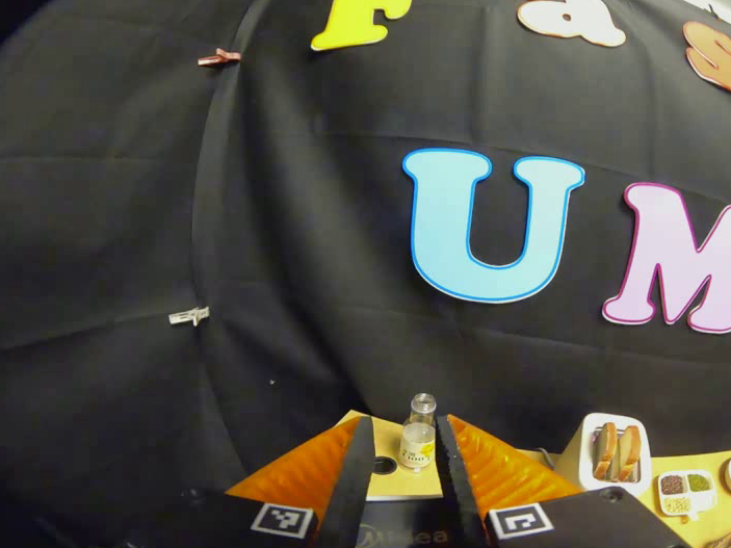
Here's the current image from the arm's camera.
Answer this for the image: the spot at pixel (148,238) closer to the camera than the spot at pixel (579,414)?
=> No.
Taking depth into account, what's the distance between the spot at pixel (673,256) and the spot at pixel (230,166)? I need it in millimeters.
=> roughly 1001 mm
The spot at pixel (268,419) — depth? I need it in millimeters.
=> Depth: 857 mm.
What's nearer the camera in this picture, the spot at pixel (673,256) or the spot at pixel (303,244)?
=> the spot at pixel (673,256)
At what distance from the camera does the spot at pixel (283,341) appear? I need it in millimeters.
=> Looks like 791 mm.
